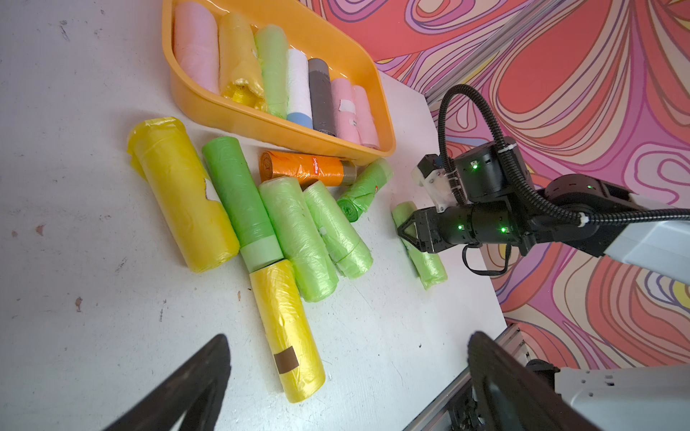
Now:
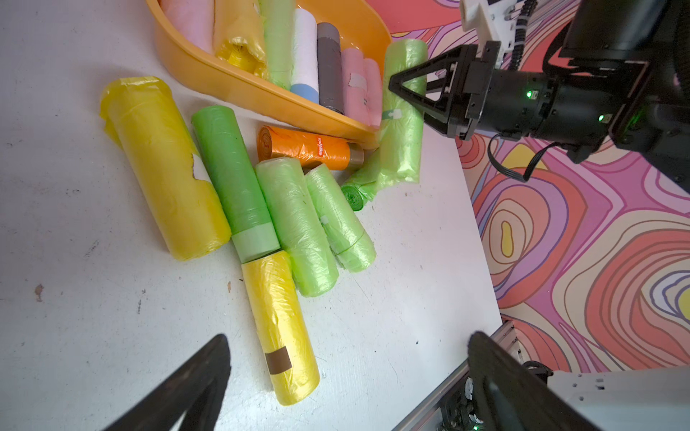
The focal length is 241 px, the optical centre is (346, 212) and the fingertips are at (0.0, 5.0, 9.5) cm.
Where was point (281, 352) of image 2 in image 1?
[289, 352]
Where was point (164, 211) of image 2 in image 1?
[182, 229]
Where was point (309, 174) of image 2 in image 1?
[307, 190]
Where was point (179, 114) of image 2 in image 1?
[192, 146]
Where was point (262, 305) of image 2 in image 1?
[269, 309]
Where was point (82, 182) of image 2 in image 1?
[113, 209]
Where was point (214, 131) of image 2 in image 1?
[221, 158]
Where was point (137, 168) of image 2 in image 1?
[159, 193]
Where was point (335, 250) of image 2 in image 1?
[334, 258]
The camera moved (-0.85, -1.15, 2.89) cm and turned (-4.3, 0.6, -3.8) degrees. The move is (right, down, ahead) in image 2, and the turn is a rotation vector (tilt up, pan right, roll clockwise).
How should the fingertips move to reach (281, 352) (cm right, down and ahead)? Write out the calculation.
In image 1: (289, 352)
Lens distortion: small
Corrected for the turn = (289, 352) rotated by (4.3, -0.6, 3.8) degrees = (280, 325)
Parallax in y = 325 − 352 = -27 px
Pixels from centre = 325 − 212 = 113 px
Depth = (focal length × move down − pixels from centre × move ahead) / parallax = (241 × (-1.15) − 113 × 2.89) / (-27) = (-277.15 − 326.57) / (-27) = -603.72 / (-27) = 22.4 cm
Right of the camera ≈ -6.0 cm
Down from the camera ≈ 12.2 cm
Offset = (right, down, depth) − fingertips = (-6.0, 12.2, 22.4) − (0.0, 5.0, 9.5) = (-6.0, 7.2, 12.9) cm
Is that point where the fingertips would close? no
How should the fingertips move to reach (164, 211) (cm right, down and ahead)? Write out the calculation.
In image 1: (182, 229)
Lens distortion: small
Corrected for the turn = (182, 229) rotated by (4.3, -0.6, 3.8) degrees = (178, 200)
Parallax in x = 178 − 164 = 14 px
Pixels from centre = 178 − 346 = -168 px
Depth = (focal length × move right − pixels from centre × move ahead) / parallax = (241 × (-0.85) − (-168) × 2.89) / 14 = (-204.85 − (-485.52)) / 14 = 280.67 / 14 = 20.0 cm
Right of the camera = (x − centre x) × depth / focal length = (164 − 346) × 20.0 / 241 = -15.1 cm
Down from the camera = (y − centre y) × depth / focal length = (211 − 212) × 20.0 / 241 = -0.1 cm
Offset = (right, down, depth) − fingertips = (-15.1, -0.1, 20.0) − (0.0, 5.0, 9.5) = (-15.1, -5.1, 10.5) cm
Is that point where the fingertips would close? no
